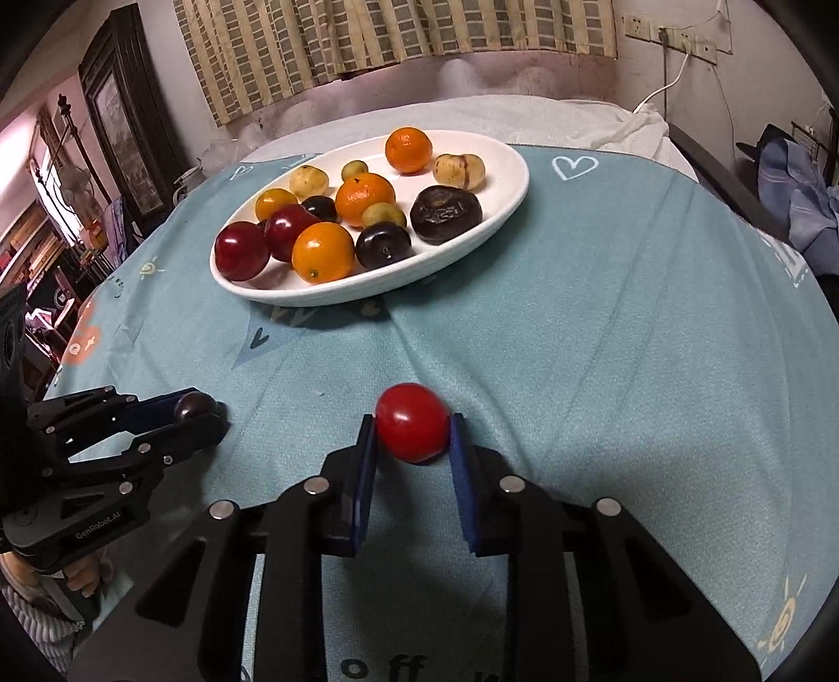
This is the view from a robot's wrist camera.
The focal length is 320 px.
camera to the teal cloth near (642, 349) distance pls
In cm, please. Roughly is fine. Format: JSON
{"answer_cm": 11}

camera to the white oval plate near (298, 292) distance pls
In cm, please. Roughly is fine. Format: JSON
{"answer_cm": 15}

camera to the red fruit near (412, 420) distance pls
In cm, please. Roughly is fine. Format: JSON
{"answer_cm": 11}

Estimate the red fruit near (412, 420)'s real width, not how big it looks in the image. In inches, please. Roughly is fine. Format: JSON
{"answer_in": 1}

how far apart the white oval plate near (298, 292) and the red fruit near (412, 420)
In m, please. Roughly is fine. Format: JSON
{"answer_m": 0.09}

